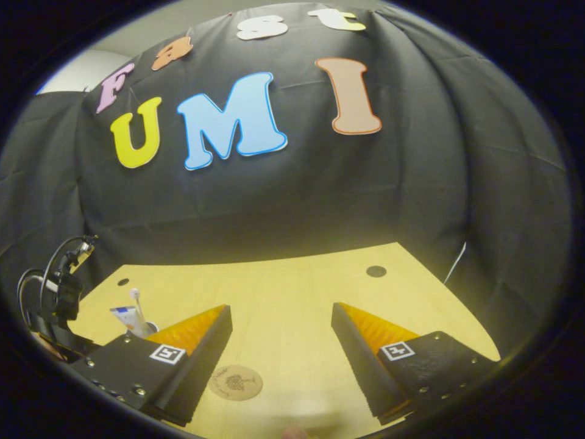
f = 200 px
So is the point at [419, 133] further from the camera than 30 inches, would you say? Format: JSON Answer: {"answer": false}
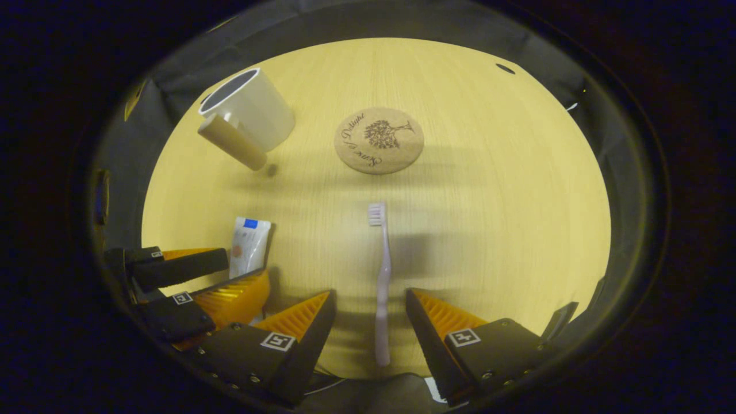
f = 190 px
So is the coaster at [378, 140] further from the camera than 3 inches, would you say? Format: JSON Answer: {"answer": true}
